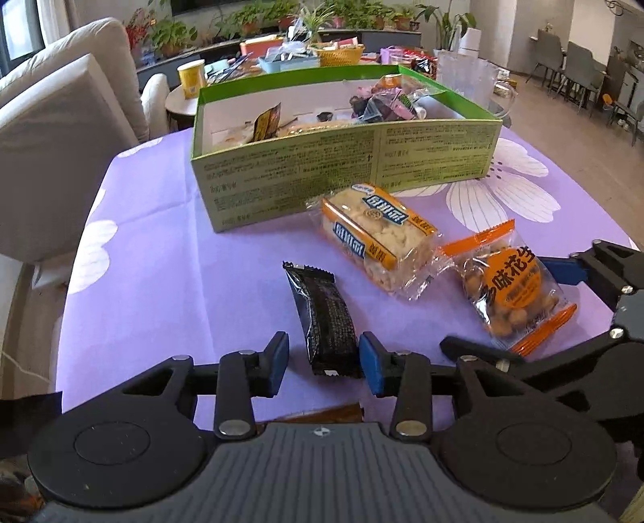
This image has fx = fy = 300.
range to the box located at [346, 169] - 9 in
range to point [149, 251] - 9 in
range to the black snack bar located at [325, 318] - 6 in
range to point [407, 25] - 80 in
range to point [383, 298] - 7 in
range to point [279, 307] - 7 in
